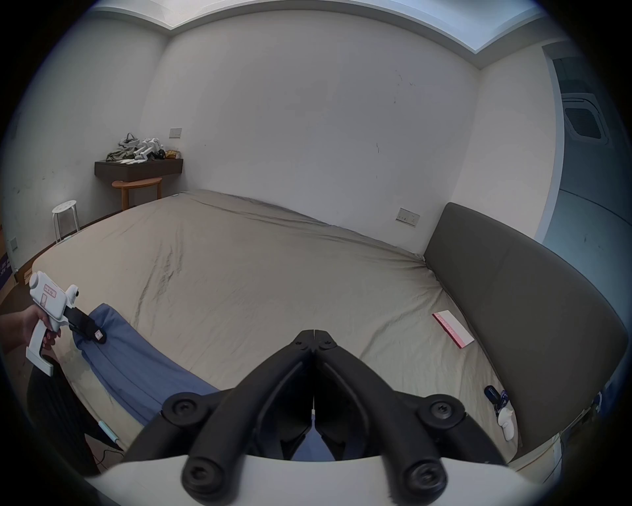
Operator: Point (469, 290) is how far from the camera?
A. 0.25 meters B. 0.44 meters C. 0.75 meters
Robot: C.
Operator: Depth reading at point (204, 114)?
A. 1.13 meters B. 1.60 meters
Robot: A.
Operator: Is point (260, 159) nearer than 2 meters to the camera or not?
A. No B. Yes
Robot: B.
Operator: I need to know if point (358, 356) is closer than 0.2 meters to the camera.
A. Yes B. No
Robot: B.
